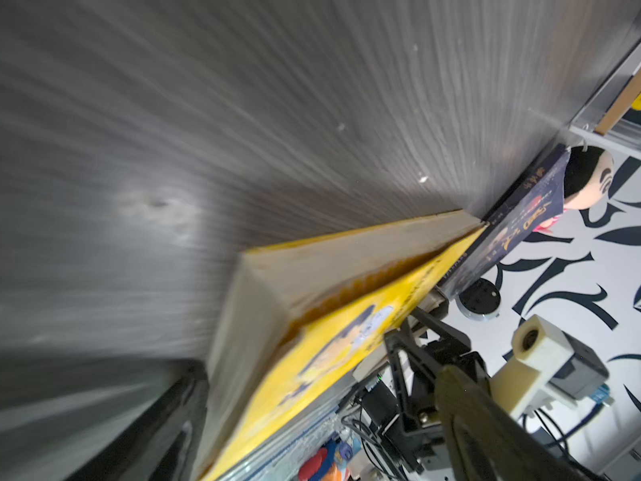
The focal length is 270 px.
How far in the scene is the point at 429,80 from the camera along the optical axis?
0.08 metres

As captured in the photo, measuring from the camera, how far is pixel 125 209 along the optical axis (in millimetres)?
47

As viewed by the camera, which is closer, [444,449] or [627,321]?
[444,449]

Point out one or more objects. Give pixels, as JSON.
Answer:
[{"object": "book", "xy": [341, 353]}]

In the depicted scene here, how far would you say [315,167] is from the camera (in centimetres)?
7.2

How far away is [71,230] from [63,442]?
0.220 feet

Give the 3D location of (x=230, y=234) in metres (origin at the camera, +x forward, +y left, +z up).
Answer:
(0.067, 0.022, 0.002)

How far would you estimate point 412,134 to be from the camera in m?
0.10

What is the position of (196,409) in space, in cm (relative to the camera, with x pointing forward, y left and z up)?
(9.1, 4.1, -5.2)

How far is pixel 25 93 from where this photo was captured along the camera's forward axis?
3.1 cm

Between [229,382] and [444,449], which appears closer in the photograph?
[229,382]

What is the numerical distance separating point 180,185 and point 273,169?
21 mm

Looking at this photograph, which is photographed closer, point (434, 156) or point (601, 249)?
point (434, 156)

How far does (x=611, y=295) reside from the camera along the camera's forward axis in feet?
2.08

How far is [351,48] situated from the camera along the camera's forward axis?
56 millimetres

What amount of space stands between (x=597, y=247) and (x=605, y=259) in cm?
2.9

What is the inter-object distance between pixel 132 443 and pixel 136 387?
0.070ft

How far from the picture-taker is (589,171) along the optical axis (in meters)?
0.46
